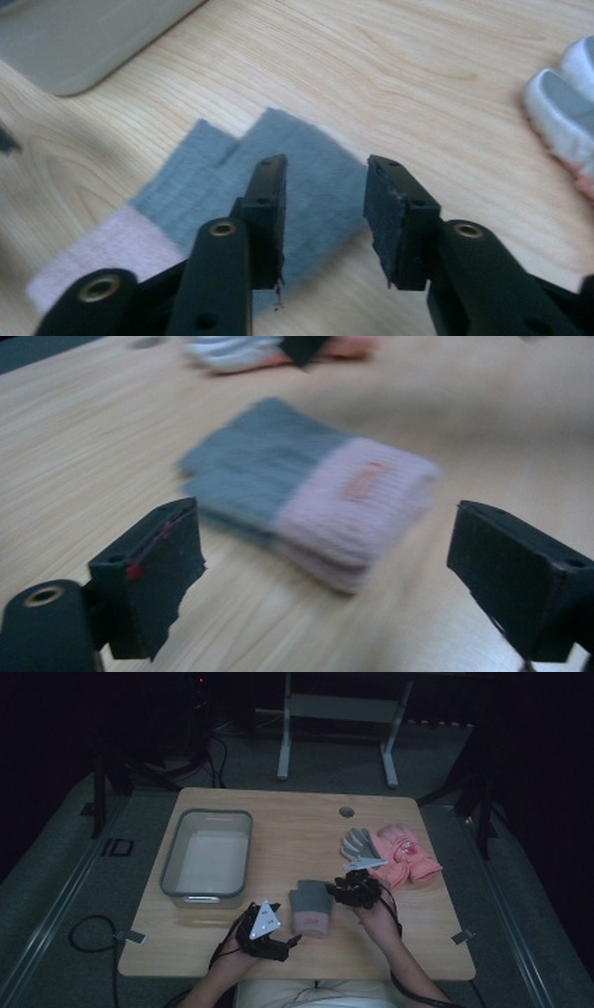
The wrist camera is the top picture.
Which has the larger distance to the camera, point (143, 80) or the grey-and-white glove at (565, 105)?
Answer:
That would be point (143, 80).
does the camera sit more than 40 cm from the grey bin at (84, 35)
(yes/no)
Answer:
No.
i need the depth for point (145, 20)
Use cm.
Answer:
Roughly 23.8 cm from the viewpoint.
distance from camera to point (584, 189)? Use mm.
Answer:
Roughly 160 mm from the viewpoint.
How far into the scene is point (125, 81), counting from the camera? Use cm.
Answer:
Its depth is about 23.8 cm.
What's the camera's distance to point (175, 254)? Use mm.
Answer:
Around 171 mm.
